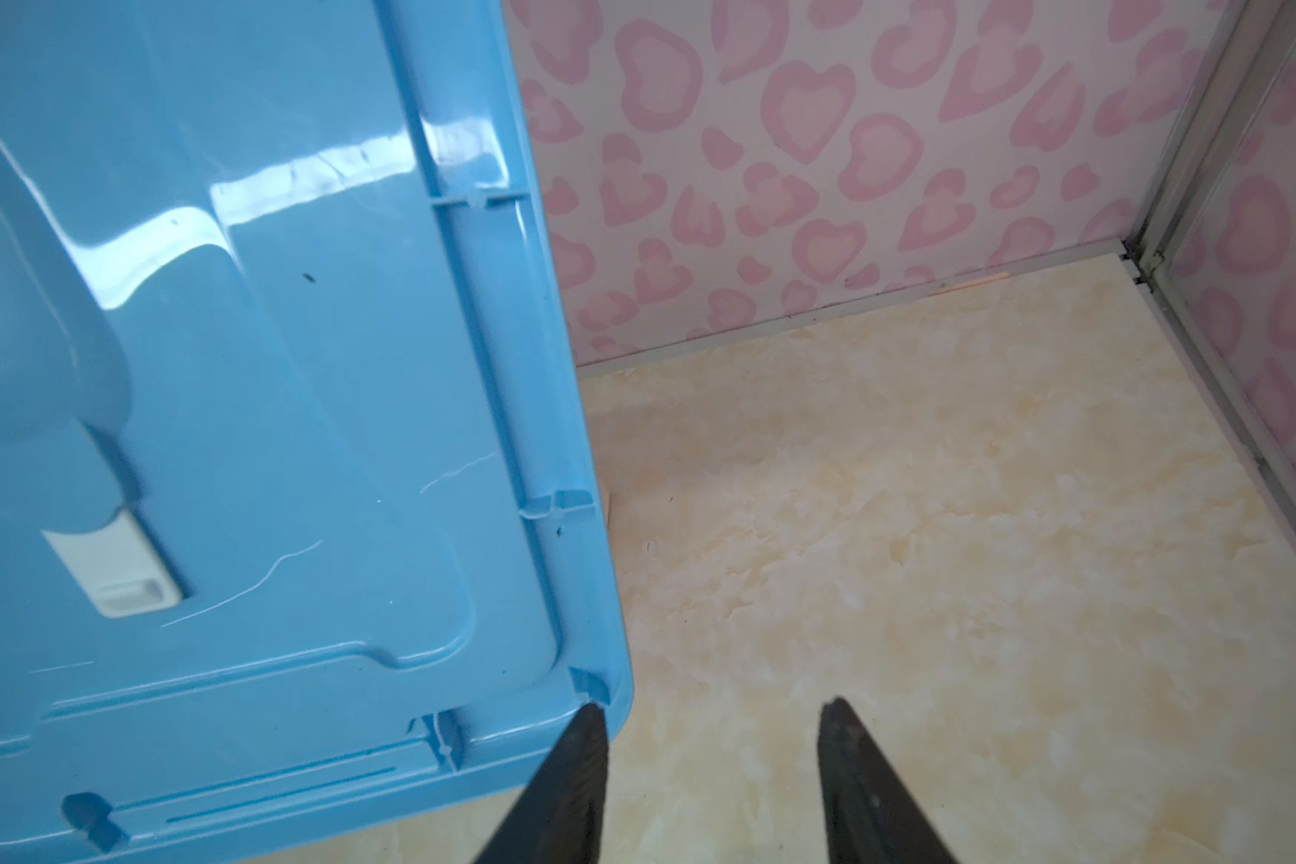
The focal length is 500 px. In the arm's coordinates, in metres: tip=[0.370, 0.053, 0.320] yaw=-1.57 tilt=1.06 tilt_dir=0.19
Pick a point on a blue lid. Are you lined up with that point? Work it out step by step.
Blue lid: pixel (269, 386)
Going straight down, the gripper lands at: (847, 767)
Gap right in the picture ≈ -0.093 m
Gap up in the picture ≈ 0.068 m
Picture right, in the arm's axes = (cos(yaw), sin(yaw)) = (cos(-1.57), sin(-1.57)) = (0.001, -1.000)
Picture up, in the arm's axes = (-sin(yaw), cos(yaw)) = (1.000, 0.001)
Move = gap right · picture right + gap up · picture up = -0.093 · (0.001, -1.000) + 0.068 · (1.000, 0.001) = (0.068, 0.093) m
Goal = tip + move = (0.370, 0.053) + (0.068, 0.093) = (0.438, 0.146) m
Distance to move = √(0.068² + 0.093²) = 0.115 m
Lined up (within 0.02 m)? 0.115 ≥ 0.02, so no
